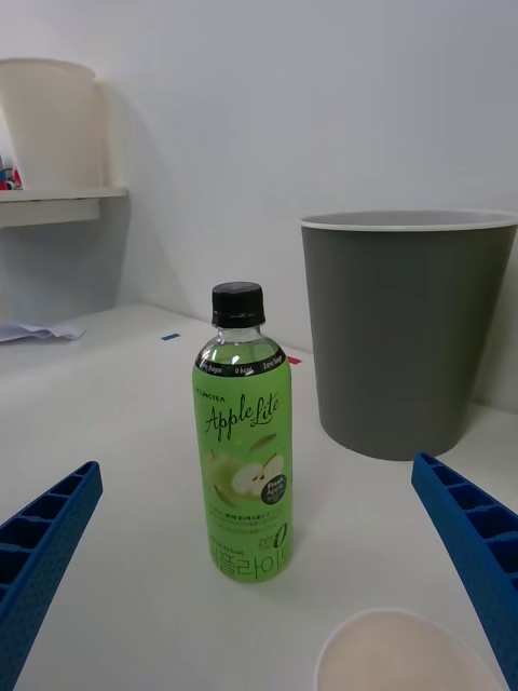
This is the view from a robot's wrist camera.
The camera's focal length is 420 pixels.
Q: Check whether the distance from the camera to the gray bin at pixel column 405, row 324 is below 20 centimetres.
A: No
